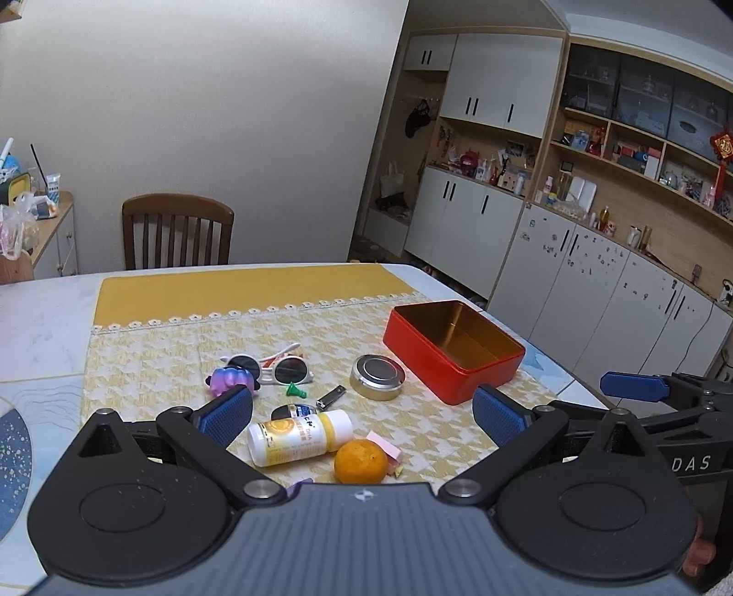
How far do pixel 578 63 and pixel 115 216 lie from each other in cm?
282.7

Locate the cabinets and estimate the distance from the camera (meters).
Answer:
(595, 256), 1.745 meters

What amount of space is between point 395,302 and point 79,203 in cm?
115.0

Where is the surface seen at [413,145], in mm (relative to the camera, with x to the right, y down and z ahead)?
(499, -1595, 3129)

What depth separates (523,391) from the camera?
535 mm

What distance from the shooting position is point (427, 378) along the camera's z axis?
501mm

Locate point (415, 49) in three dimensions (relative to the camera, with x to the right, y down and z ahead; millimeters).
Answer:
(501, -2439, 2581)

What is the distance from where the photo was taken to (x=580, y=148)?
5.982ft

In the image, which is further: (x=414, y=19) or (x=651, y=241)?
(x=414, y=19)

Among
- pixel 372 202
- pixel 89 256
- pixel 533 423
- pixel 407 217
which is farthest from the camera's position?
pixel 372 202

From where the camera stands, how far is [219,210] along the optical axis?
1070mm

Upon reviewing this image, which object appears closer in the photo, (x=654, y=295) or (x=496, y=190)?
(x=654, y=295)

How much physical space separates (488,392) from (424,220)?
2.866m

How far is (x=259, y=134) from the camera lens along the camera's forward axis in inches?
46.63

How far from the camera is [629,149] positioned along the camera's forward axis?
1627mm

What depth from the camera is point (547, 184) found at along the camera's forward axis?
6.802 feet

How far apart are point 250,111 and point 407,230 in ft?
6.913

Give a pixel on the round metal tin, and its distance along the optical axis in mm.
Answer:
(377, 377), 459 mm

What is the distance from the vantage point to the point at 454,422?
17.44 inches
